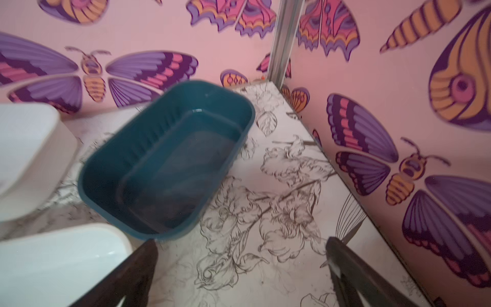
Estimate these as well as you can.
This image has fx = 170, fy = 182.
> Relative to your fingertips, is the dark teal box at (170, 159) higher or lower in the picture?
Higher
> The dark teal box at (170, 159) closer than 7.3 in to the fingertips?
Nope
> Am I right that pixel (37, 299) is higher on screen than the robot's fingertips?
Nope
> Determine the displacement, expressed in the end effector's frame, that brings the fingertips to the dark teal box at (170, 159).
Left by 5.1 in / down by 2.5 in / forward by 8.1 in
